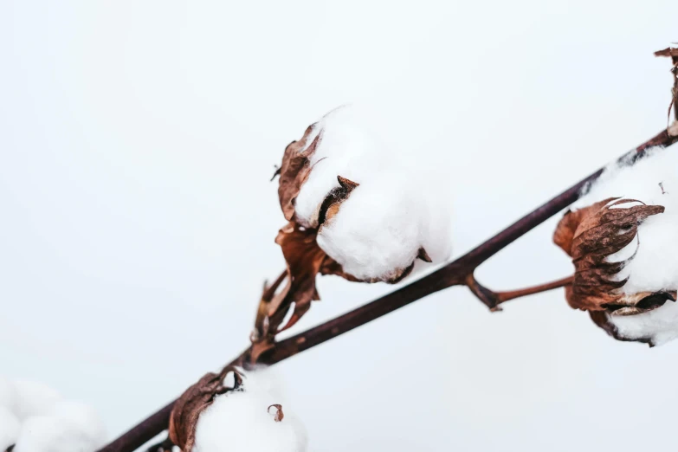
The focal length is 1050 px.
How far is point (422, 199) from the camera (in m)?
0.309
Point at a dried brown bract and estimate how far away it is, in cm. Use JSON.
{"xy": [596, 251], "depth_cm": 29.9}
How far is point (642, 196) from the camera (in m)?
0.300
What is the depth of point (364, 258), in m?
0.303
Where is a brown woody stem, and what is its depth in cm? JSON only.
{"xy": [511, 294], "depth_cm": 32.0}
